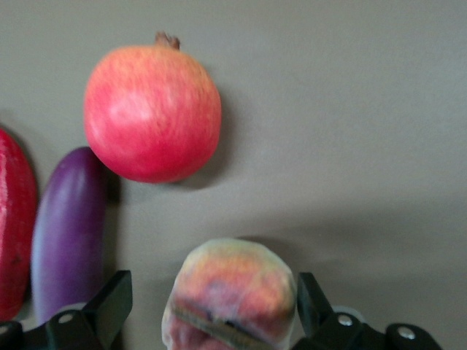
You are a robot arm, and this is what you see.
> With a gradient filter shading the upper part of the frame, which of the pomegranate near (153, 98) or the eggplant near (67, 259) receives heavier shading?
The pomegranate.
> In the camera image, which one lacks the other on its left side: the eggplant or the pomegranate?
The eggplant.
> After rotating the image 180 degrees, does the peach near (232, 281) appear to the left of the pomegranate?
Yes.
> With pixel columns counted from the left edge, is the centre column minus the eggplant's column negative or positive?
Positive.
